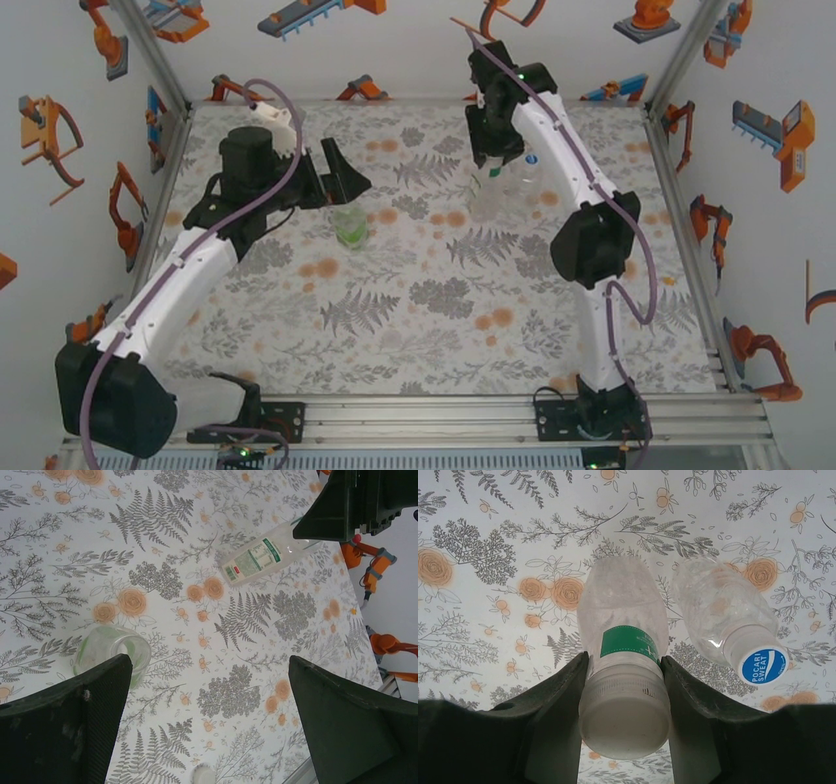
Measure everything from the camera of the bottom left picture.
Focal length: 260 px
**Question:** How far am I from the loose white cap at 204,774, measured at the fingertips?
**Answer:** The separation between the fingertips and the loose white cap at 204,774 measures 303 mm.

